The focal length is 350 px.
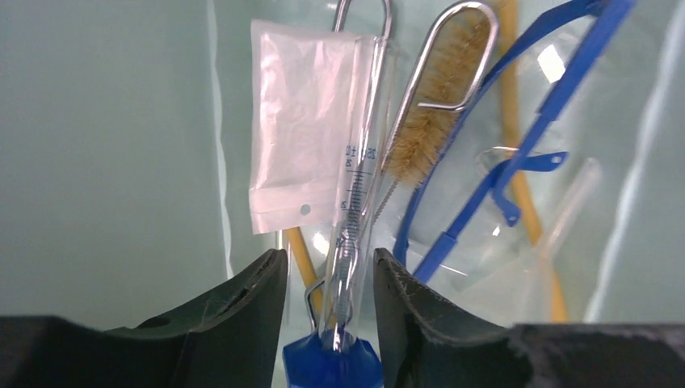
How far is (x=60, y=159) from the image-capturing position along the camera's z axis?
0.212 metres

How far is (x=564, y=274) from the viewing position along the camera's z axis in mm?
184

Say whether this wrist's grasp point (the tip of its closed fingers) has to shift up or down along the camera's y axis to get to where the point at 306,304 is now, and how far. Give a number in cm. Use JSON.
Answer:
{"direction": "down", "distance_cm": 4.2}

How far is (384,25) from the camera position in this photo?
0.164 meters

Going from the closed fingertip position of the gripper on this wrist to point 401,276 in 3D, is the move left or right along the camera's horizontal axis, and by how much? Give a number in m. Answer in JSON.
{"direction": "right", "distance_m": 0.024}

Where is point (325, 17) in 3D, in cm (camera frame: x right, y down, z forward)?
(-1.1, -8.7, 16.7)

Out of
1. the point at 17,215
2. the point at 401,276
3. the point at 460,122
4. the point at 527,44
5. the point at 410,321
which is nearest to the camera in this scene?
the point at 410,321

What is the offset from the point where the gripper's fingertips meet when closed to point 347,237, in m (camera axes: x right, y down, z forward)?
(0.008, -0.004, 0.033)

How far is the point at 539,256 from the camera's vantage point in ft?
0.618

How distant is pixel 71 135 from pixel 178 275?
0.106m

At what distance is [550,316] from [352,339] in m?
0.110

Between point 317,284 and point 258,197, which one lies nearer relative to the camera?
point 258,197

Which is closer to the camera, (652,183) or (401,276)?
(401,276)

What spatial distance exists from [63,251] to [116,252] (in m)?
0.040

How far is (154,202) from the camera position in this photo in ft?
0.701

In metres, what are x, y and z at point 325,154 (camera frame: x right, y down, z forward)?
(-0.011, -0.021, 0.169)

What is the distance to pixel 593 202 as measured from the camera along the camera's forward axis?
0.170m

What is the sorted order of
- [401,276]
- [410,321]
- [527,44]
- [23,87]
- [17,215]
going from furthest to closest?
[17,215] → [23,87] → [527,44] → [401,276] → [410,321]

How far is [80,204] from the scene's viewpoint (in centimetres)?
22.1

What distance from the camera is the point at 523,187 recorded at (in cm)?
17.7

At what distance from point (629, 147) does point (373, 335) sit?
0.169 metres

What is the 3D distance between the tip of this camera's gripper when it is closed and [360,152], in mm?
54

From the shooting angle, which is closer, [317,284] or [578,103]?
[578,103]

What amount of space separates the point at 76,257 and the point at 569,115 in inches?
12.21

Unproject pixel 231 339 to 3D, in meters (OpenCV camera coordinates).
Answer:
(-0.026, 0.032, 0.078)

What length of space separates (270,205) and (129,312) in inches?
6.23

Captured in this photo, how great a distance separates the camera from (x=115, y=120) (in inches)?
7.86
